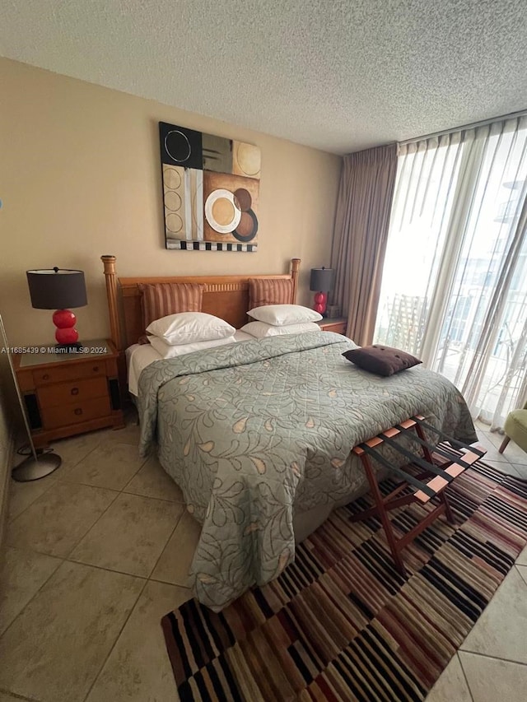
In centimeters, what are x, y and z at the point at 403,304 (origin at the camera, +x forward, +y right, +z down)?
(318, 151, -50)

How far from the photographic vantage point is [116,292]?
249 centimetres

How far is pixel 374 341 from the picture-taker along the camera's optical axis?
3496 mm

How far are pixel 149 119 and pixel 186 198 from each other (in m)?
0.60

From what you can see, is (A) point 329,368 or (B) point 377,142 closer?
(A) point 329,368

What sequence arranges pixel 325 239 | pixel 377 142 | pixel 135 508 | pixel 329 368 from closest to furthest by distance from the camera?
pixel 135 508, pixel 329 368, pixel 377 142, pixel 325 239

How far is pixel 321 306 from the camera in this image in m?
3.61

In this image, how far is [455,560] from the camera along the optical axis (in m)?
1.52

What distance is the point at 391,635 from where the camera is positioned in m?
1.20

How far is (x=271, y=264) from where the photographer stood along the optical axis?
3.36 metres

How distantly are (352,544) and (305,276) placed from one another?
2870mm

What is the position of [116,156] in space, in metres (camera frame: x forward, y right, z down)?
(2.29, -1.14, -1.50)

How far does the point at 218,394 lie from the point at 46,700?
1.23 metres

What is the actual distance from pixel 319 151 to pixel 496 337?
2.63 metres

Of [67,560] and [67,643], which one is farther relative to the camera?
[67,560]

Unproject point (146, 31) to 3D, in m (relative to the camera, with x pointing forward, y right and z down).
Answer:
(1.54, -0.61, -1.66)

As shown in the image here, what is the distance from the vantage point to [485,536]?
65.4 inches

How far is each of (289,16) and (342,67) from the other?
0.51 meters

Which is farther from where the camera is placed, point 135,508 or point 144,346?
point 144,346

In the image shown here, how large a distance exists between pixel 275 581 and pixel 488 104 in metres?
3.33

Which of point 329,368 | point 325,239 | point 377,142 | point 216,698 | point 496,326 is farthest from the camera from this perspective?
point 325,239

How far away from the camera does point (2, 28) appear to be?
5.07 ft

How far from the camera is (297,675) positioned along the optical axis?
3.51 feet
